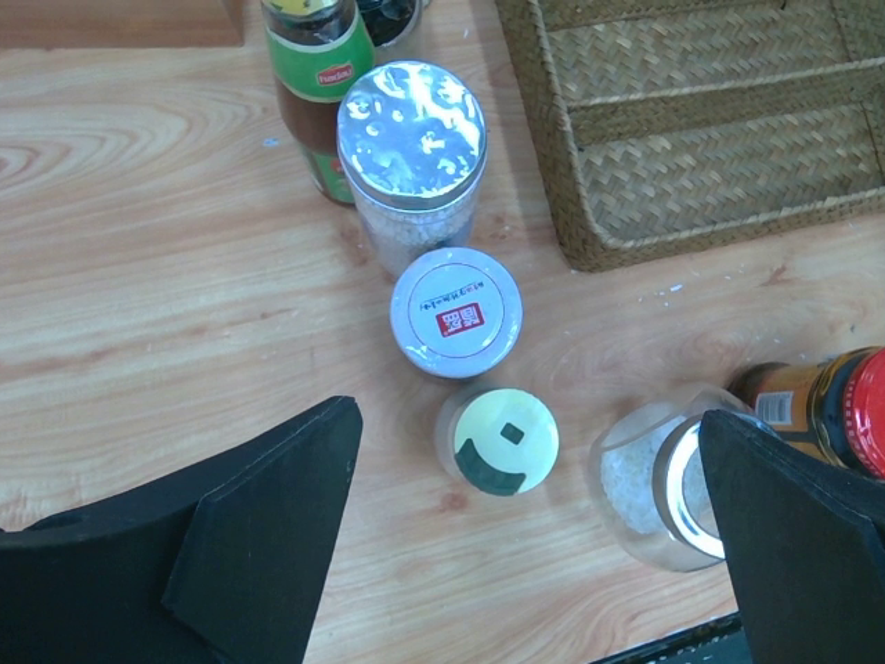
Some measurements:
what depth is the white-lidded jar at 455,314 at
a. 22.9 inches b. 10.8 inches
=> b
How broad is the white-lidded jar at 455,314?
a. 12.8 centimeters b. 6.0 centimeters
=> b
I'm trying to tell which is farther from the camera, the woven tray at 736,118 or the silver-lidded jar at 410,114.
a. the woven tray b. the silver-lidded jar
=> a
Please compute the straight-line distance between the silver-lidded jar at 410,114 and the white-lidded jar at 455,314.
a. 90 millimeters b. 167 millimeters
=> a
